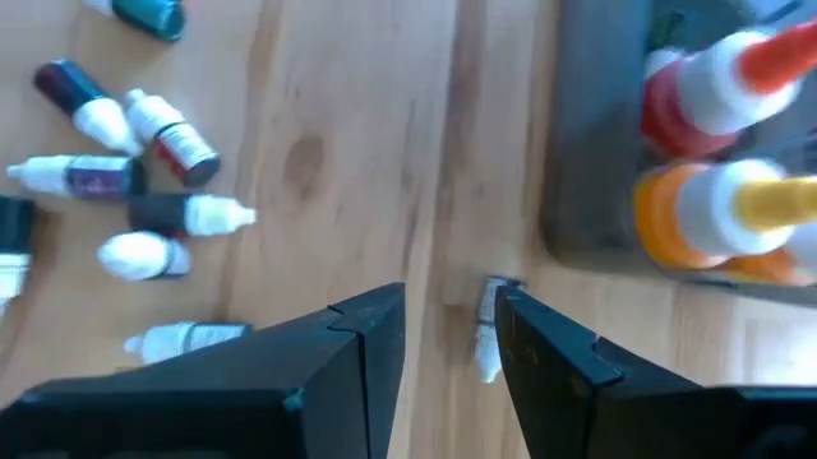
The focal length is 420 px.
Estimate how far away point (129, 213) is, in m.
0.172
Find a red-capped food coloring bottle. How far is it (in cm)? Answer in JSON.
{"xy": [728, 87], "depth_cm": 12.1}
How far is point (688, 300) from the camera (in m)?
0.220
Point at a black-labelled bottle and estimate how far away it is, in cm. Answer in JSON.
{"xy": [160, 125], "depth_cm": 17.5}
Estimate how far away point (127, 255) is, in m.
0.147
